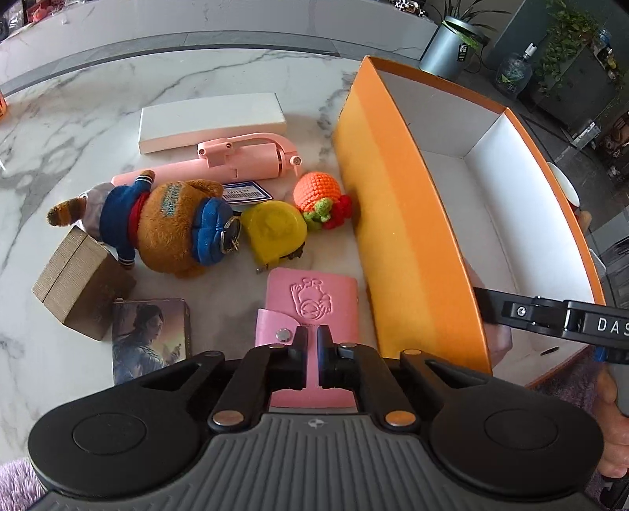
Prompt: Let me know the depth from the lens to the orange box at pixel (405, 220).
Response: Approximately 18.9 centimeters.

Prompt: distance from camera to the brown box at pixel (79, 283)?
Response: Approximately 14.0 centimeters.

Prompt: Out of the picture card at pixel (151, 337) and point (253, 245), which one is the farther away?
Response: Point (253, 245).

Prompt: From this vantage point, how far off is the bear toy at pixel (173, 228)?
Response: Approximately 17.8 centimeters.

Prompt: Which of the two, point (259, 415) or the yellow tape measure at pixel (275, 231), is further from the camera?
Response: The yellow tape measure at pixel (275, 231).

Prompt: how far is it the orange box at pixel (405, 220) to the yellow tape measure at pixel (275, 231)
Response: Approximately 10.1 centimeters.

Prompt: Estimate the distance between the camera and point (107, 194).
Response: Approximately 17.1 centimeters.

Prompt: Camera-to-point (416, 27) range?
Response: Approximately 125.9 centimeters.

